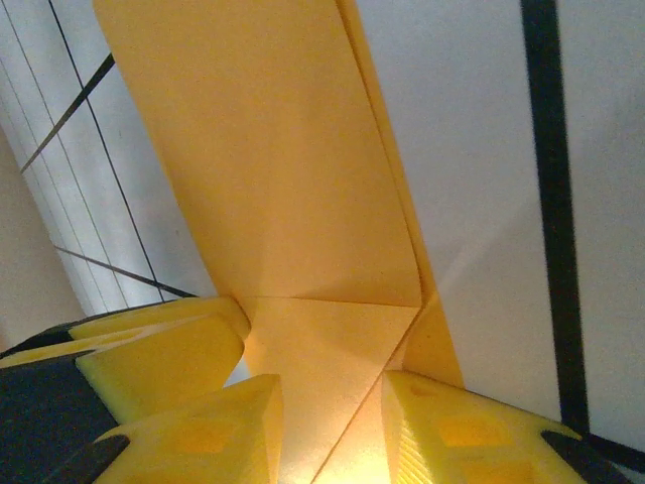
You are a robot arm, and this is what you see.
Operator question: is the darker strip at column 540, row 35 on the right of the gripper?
yes
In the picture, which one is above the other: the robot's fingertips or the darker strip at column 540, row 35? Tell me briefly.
In the picture, the darker strip at column 540, row 35 is above the robot's fingertips.
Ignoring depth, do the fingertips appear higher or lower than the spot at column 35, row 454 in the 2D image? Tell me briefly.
In the 2D image, the fingertips appear higher than the spot at column 35, row 454.
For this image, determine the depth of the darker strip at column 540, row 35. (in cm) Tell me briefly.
That's 4.8 cm.
